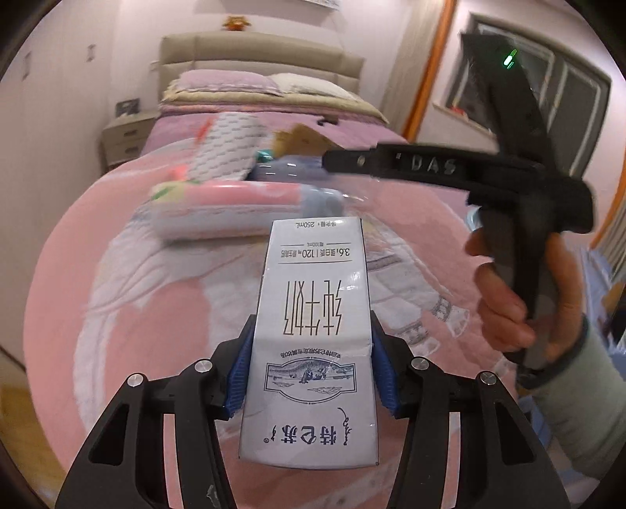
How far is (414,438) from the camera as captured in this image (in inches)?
1.83

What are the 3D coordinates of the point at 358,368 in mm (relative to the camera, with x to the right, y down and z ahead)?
(19, 45, 92)

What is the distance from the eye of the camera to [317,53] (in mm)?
1556

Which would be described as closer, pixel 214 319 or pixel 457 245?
pixel 214 319

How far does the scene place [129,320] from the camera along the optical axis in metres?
0.131

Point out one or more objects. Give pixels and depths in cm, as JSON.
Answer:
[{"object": "bed", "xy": [117, 274], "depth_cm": 14.8}]

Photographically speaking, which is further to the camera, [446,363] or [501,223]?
[446,363]

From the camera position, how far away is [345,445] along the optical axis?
0.230ft

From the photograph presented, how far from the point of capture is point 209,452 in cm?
4.1

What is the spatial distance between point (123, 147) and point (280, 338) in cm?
204.9

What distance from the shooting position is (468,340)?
192 mm

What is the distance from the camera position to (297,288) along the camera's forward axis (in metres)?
0.117

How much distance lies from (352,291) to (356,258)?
0.019 meters

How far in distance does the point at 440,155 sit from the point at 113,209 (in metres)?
0.285

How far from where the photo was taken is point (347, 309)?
0.108 m

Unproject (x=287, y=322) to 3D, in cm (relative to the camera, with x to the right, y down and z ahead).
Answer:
(-1.2, 2.8, 10.6)

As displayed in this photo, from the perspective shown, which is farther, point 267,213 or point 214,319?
point 267,213

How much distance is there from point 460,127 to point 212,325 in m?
2.405
